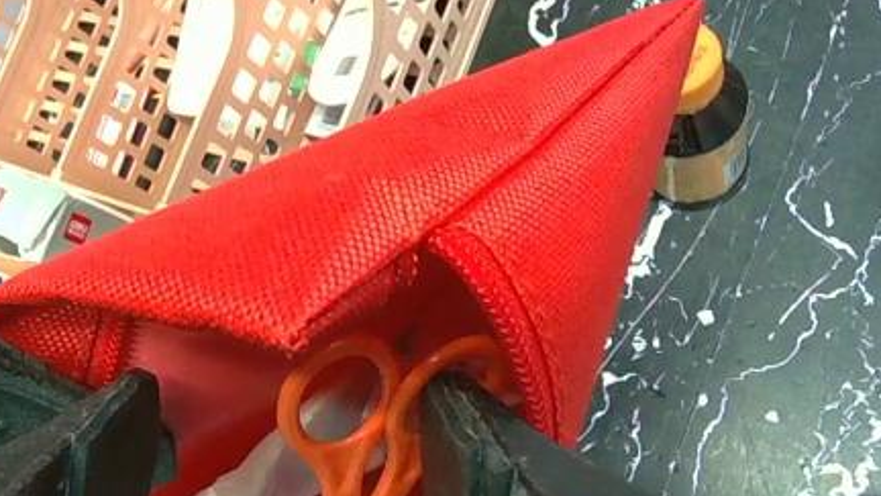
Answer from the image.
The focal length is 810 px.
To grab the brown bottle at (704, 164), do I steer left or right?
right
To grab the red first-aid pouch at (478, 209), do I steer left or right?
right
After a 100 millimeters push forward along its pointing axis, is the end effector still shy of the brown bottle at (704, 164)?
yes
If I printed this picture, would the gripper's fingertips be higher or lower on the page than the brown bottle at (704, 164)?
lower
